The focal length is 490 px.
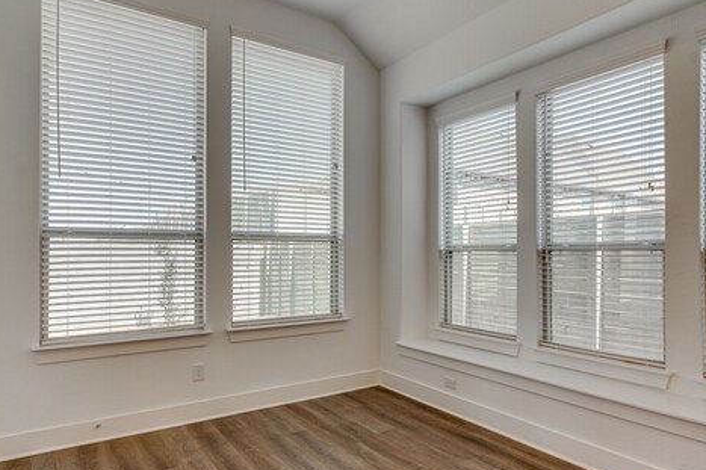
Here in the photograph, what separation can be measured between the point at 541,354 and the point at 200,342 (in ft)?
8.35

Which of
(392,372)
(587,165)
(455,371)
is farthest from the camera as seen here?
(392,372)

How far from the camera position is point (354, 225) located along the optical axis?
15.1 ft

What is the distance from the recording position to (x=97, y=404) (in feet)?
11.3

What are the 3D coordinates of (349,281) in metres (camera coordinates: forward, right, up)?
(4.58, -0.02, -0.44)

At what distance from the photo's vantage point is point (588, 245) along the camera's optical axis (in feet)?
10.3

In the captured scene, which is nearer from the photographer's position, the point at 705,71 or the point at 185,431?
the point at 705,71

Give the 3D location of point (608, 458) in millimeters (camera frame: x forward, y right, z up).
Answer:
(2722, 1479, -1296)

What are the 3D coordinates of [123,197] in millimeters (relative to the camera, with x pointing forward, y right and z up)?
(3563, -1602, 258)

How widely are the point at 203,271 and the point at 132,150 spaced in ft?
3.27

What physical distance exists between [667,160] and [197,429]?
11.6ft

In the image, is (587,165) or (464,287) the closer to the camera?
(587,165)

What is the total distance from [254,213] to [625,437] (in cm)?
304

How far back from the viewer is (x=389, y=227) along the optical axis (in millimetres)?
4616

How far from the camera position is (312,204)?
4.40 m

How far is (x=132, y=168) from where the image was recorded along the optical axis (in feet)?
11.8

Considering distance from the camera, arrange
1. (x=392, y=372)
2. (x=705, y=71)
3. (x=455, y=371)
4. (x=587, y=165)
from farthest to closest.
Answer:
(x=392, y=372)
(x=455, y=371)
(x=587, y=165)
(x=705, y=71)

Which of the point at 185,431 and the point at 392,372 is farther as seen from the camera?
the point at 392,372

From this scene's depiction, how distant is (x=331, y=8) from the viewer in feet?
14.2

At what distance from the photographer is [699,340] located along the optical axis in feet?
8.27

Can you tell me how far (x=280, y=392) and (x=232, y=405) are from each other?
0.41 m

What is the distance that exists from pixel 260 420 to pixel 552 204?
2.69m

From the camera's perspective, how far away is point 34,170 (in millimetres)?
3309
